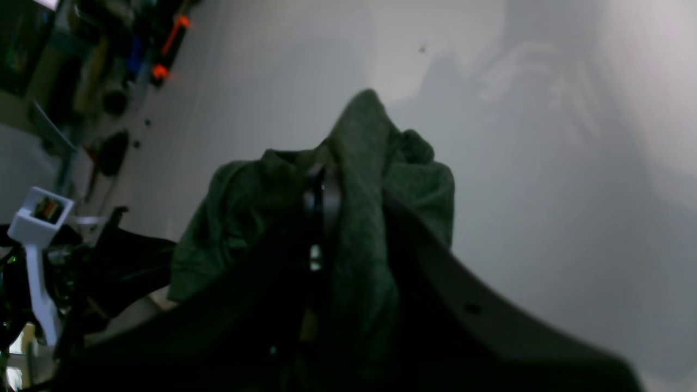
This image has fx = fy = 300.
Prompt: Need depth of pixel (629,127) from the camera. No need to be exact. Say it as you would aloud.
Response: one hundred thirty-seven millimetres

Prompt: I want to know how far pixel (579,19) is from pixel (236,84). No need to be exact. Say it as you would aloud.
Response: three hundred fifty-five millimetres

Prompt: Judging by depth only, is pixel (673,176) nearer to the viewer than pixel (236,84)? Write 1 for yes and 0 for no.
Response: 1

Prompt: At what distance from the camera does pixel (524,256) appear? No need to be exact. Say it as you would aloud.
Response: one hundred fifty-three millimetres

Prompt: Could you figure out which of pixel (579,19) and pixel (404,219) is farther away?
Response: pixel (579,19)

Prompt: What depth does the camera see pixel (385,39) at? No need to be exact. Say it as you would aloud.
Response: two hundred forty millimetres

Prompt: Estimate, in the real 3D scene, the distance from pixel (404,219) to pixel (385,39). No need to be exact. Say it as you would aloud.
Response: two hundred three millimetres

Prompt: Please determine how far apart pixel (673,176) and pixel (629,127) are. No need to be exact. Say it as you would aloud.
Response: twenty-eight millimetres

